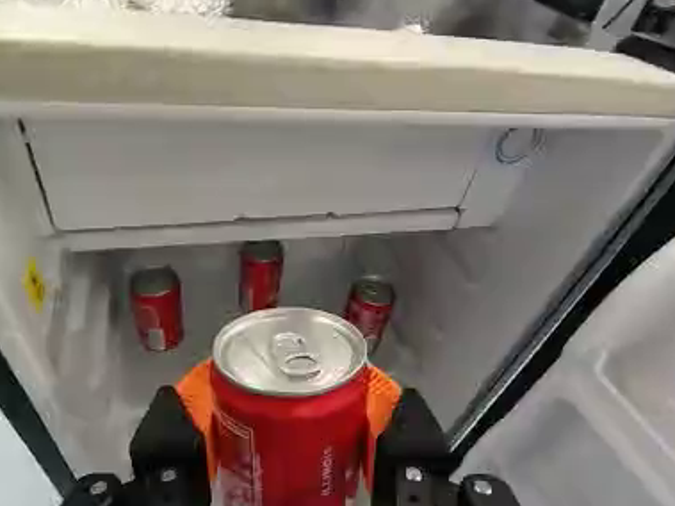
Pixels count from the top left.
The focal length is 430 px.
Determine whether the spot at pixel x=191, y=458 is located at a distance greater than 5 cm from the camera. yes
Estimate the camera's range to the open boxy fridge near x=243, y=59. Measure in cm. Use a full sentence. The camera depth at the open boxy fridge near x=243, y=59 is 17.6 cm.
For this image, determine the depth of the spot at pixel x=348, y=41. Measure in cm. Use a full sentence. The spot at pixel x=348, y=41 has a depth from the camera of 21.1 cm.
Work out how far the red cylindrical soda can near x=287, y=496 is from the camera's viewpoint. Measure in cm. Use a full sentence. The red cylindrical soda can near x=287, y=496 is at a depth of 13.0 cm.
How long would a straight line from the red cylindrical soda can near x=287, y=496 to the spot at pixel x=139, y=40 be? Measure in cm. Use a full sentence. The actual distance between the red cylindrical soda can near x=287, y=496 and the spot at pixel x=139, y=40 is close to 17.3 cm.
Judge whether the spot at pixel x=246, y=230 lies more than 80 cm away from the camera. no
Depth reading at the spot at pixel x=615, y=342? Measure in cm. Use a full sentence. The spot at pixel x=615, y=342 has a depth from the camera of 27.9 cm.
